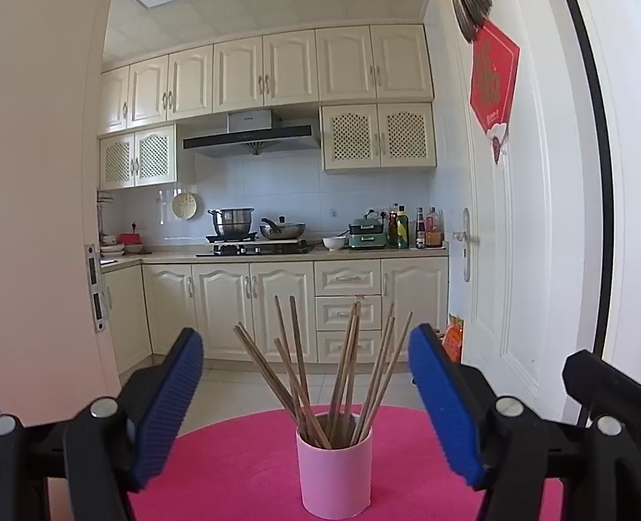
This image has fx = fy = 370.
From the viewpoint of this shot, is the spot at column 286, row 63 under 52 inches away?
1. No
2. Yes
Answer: 1
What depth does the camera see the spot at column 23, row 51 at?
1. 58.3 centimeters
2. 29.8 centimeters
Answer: 2
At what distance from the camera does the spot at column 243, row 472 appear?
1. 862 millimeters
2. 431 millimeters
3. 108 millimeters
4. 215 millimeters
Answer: 2
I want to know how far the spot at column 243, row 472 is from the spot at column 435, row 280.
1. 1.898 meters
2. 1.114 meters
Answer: 1
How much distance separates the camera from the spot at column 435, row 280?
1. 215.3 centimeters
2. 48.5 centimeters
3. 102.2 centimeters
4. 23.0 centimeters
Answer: 1
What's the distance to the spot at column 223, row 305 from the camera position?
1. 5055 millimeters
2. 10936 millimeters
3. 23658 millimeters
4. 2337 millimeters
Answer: 4
